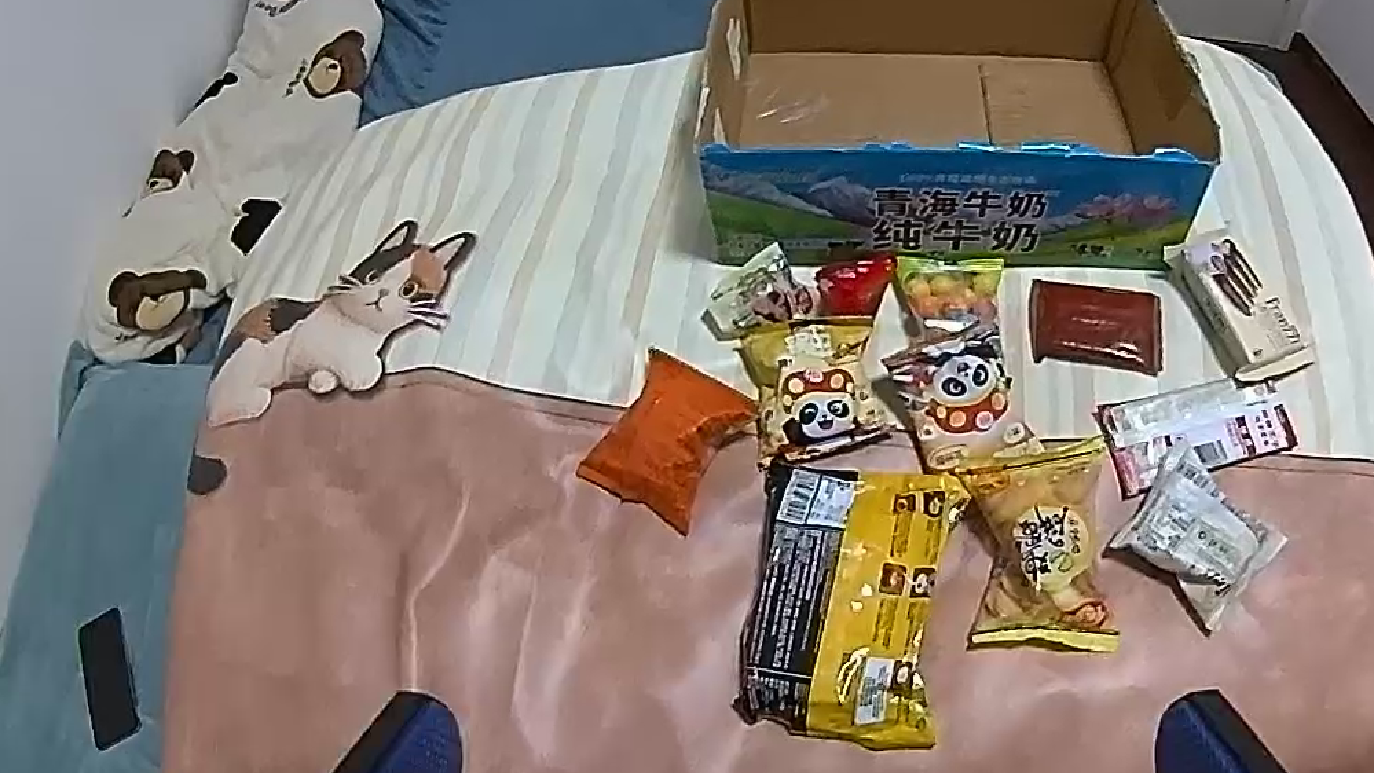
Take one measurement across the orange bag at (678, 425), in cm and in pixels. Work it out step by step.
Real size ≈ 8.6 cm
Edges: (630, 503), (711, 375)
Size in pixels = √((711 - 630)² + (503 - 375)²) = 151 px
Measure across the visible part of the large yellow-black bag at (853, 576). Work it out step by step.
Real size ≈ 14.4 cm
Edges: (831, 739), (868, 472)
Size in pixels = √((868 - 831)² + (739 - 472)²) = 270 px
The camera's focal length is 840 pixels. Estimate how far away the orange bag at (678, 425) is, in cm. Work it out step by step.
Distance = focal length × real size / size in pixels = 840 × 8.6 / 151 = 47.8 cm
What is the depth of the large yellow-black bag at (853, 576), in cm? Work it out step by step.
Distance = focal length × real size / size in pixels = 840 × 14.4 / 270 = 44.8 cm
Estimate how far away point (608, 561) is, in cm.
43.9
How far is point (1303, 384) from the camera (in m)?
0.451
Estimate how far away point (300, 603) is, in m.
0.440
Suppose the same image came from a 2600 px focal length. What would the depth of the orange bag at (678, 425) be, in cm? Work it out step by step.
Distance = focal length × real size / size in pixels = 2600 × 8.6 / 151 = 148.1 cm
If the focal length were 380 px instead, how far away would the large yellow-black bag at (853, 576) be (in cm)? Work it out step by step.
Distance = focal length × real size / size in pixels = 380 × 14.4 / 270 = 20.3 cm
